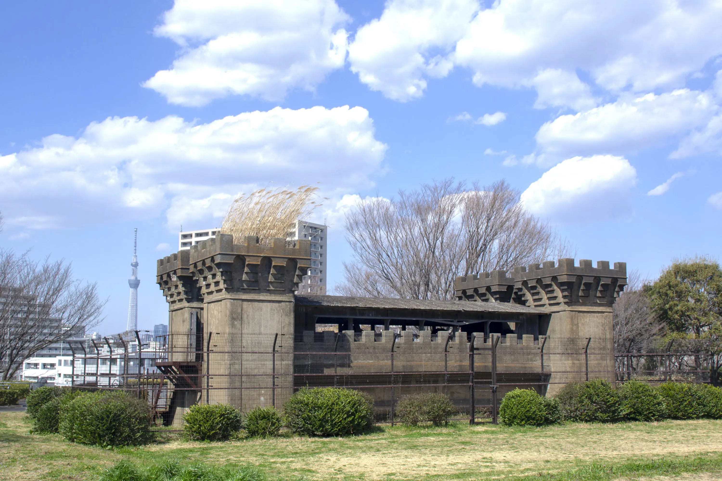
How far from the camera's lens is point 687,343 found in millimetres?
41000

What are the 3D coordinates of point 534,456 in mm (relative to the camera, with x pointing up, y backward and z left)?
(-4968, -15922, -3989)

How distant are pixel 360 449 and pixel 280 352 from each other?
475 centimetres

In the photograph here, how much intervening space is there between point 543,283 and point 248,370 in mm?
12736

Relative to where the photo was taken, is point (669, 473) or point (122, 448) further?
point (122, 448)

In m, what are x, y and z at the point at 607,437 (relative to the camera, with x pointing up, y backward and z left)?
(-5.51, -19.34, -6.88)

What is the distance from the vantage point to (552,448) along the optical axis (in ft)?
56.4

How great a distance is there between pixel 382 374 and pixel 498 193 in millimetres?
23822

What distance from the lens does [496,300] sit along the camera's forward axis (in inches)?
1177

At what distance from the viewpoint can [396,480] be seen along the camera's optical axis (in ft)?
42.1

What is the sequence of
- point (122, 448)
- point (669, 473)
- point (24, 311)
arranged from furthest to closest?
point (24, 311), point (122, 448), point (669, 473)

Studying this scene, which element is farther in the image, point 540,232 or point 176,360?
point 540,232

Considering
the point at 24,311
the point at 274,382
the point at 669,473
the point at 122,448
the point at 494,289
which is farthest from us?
the point at 24,311

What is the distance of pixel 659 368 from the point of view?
1292 inches

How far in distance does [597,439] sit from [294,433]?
27.5ft

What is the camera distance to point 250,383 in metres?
21.0

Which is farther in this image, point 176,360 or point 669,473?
point 176,360

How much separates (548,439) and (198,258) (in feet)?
39.8

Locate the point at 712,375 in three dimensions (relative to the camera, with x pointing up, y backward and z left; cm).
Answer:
(-697, -3575, -1812)

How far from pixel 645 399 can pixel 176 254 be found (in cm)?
1699

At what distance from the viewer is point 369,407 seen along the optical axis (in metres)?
20.1

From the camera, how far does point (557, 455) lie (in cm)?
1612

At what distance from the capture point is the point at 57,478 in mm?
11953
